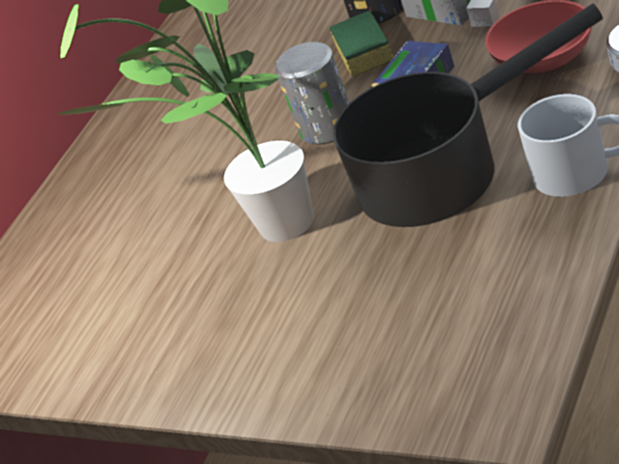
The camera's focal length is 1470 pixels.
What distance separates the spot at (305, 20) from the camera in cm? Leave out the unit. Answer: 209
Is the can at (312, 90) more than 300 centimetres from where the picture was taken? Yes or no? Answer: No.
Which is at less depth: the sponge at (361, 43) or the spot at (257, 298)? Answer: spot at (257, 298)
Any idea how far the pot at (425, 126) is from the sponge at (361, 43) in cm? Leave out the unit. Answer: 22
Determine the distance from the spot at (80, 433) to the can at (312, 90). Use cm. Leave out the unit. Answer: 50
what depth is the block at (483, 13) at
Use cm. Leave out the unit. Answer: 192
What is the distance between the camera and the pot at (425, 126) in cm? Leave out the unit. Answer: 177
